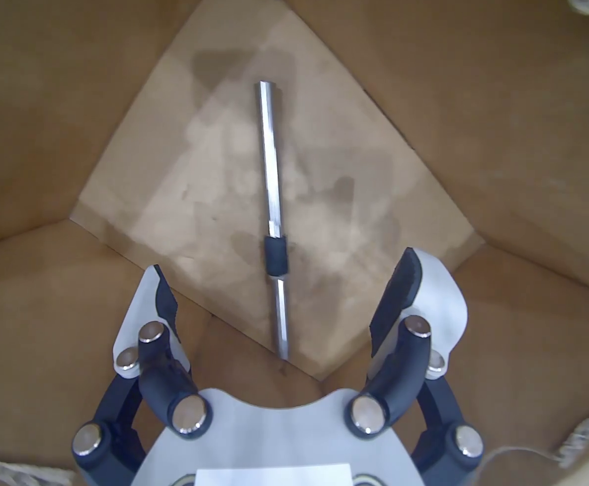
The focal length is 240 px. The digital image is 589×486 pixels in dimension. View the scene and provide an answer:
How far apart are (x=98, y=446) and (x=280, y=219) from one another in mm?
151

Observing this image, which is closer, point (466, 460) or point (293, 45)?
point (466, 460)

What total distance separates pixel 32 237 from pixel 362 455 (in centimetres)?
22.0

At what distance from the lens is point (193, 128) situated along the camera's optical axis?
6.69 inches

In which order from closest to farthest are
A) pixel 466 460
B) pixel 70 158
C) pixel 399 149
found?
pixel 466 460 < pixel 70 158 < pixel 399 149

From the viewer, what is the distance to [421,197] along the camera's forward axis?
20.2 cm

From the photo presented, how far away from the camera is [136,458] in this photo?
65 millimetres

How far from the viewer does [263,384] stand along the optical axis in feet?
0.69

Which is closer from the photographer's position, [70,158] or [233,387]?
[70,158]

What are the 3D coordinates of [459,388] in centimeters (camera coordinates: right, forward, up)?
(12.1, 17.4, -10.8)

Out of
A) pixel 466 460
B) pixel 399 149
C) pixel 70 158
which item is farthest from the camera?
pixel 399 149

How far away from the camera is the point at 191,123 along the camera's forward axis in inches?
6.64

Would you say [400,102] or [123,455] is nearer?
[123,455]

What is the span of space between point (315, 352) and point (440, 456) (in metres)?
0.20

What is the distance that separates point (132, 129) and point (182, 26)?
77mm

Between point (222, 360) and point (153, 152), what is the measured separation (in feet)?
0.56

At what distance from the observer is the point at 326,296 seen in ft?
0.75

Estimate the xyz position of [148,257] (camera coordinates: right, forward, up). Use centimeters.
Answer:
(-12.4, 19.9, -1.4)

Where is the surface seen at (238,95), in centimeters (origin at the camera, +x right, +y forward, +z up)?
(-4.0, 16.4, 10.2)

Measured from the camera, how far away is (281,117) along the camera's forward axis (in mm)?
171

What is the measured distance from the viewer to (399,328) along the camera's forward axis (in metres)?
0.08

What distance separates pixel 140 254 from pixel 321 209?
0.510ft

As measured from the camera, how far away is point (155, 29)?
128 mm
